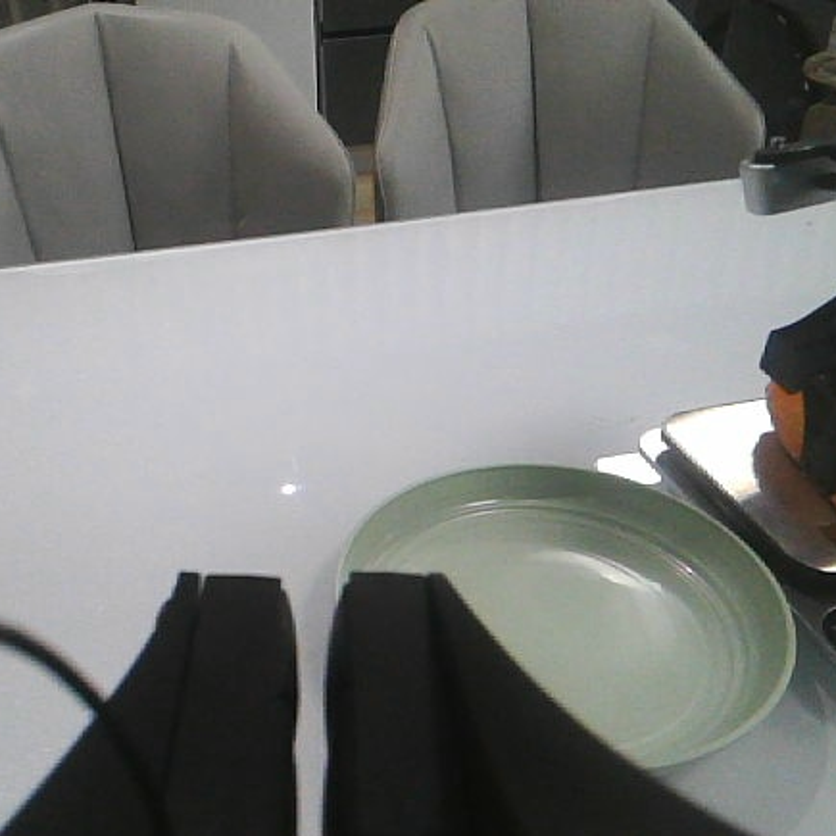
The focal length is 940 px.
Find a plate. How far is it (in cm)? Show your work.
Location: (621, 596)
Edge pixels: (424, 484), (773, 702)
Span in pixels = √((773 − 424)² + (702 − 484)²) = 411 px
True span ≈ 19.4 cm
Distance = focal length × true span ÷ span in pixels = 940 × 19.4 ÷ 411 = 44.4 cm
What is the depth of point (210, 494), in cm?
55.4
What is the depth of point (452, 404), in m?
0.63
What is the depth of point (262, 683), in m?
0.09
